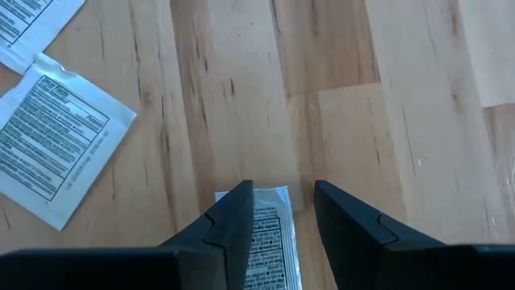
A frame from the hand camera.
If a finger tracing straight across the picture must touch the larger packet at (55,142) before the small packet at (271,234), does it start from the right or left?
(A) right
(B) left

(B)

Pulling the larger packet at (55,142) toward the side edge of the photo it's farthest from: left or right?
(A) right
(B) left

(A)

